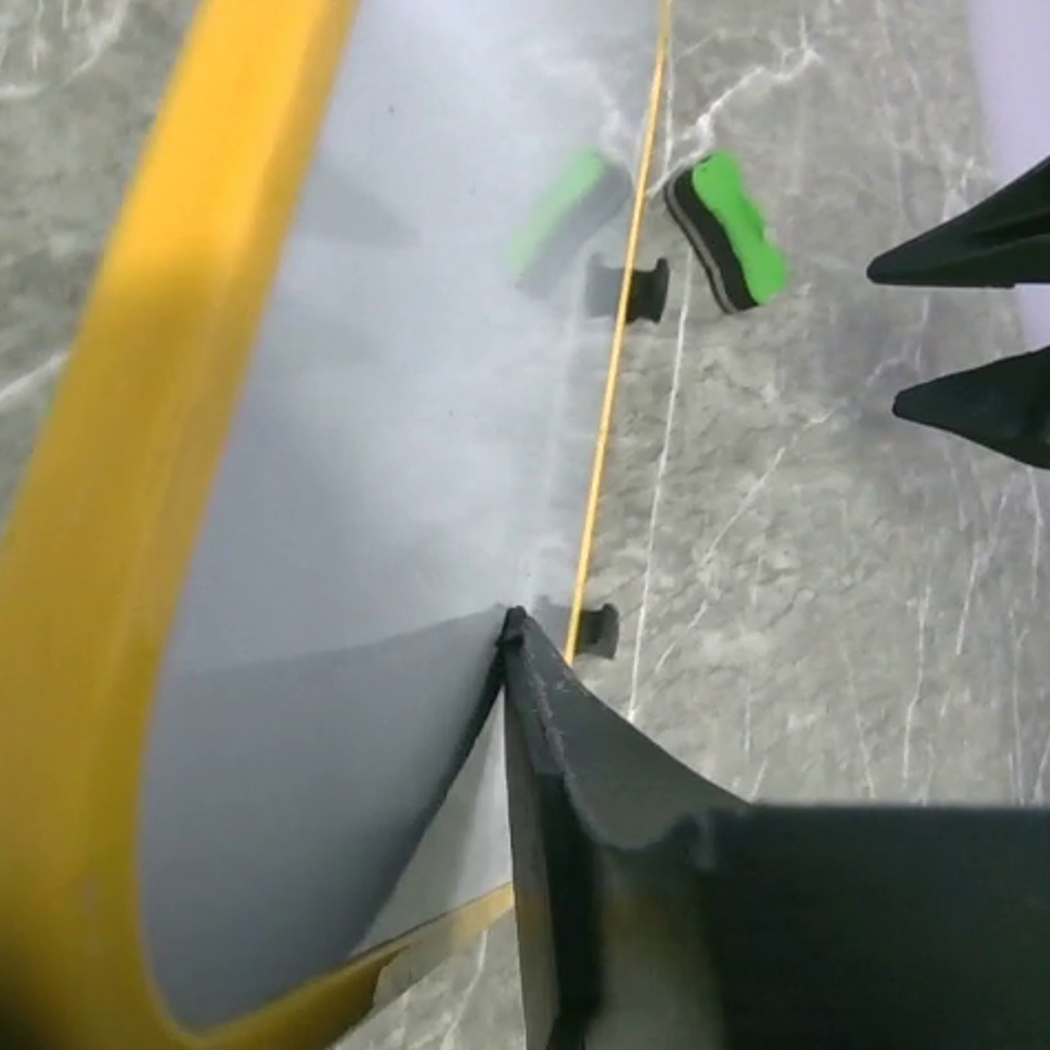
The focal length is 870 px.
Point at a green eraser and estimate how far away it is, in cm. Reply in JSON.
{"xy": [712, 208], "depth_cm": 40.1}
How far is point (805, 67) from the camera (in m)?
0.510
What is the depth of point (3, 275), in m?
0.233
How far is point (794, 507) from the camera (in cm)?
44.0
